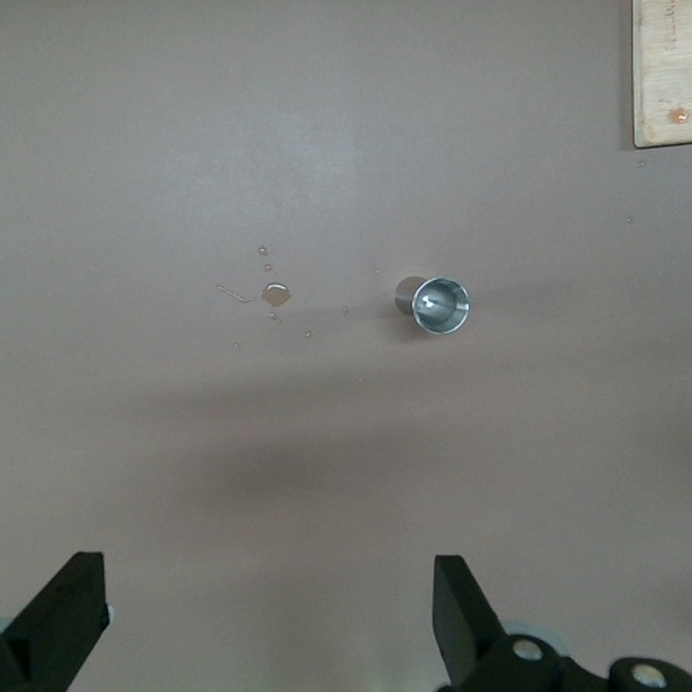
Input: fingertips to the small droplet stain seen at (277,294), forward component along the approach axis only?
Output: 0.421 m
